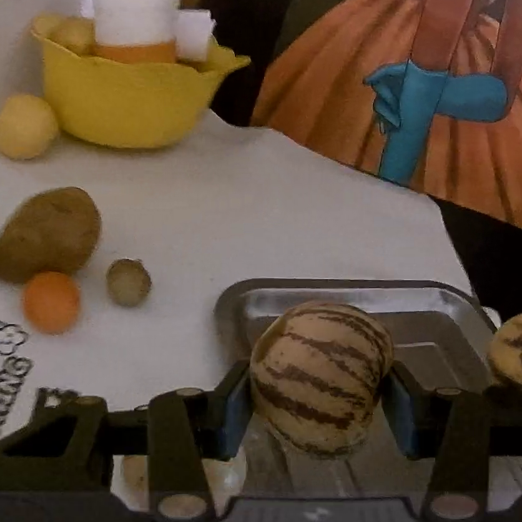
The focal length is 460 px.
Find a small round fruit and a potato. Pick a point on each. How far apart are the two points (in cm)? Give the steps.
Small round fruit: pixel (128, 281), depth ≈ 25.2 cm
Potato: pixel (47, 233), depth ≈ 22.5 cm
Offset across the image ≈ 4.9 cm
Depth offset = 25.2 - 22.5 = 2.7 cm
Total distance = √(offset across the image² + depth offset²) = √(4.9² + 2.7²) = 5.6 cm
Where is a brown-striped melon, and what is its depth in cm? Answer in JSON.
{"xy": [321, 383], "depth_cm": 12.5}
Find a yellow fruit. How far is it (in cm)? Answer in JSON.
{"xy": [24, 125], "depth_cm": 31.4}
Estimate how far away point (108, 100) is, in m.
0.346
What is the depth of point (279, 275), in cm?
33.9
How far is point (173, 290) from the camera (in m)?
0.288
